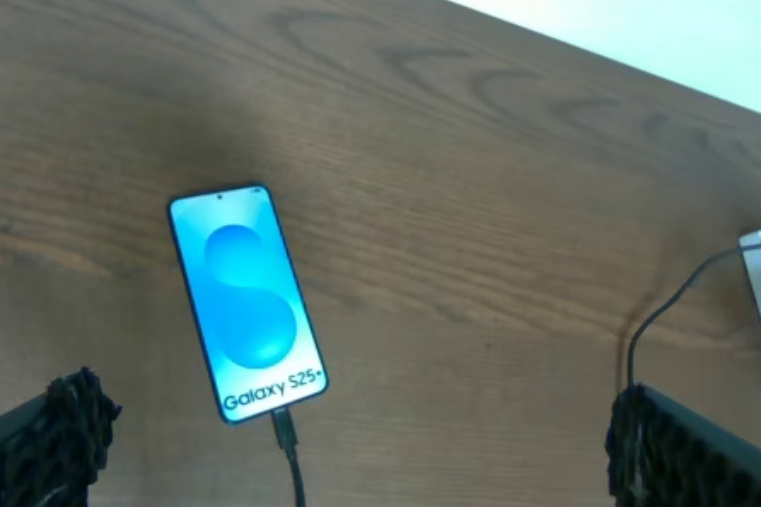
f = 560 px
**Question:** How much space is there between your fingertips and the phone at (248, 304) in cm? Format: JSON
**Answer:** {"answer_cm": 29.0}

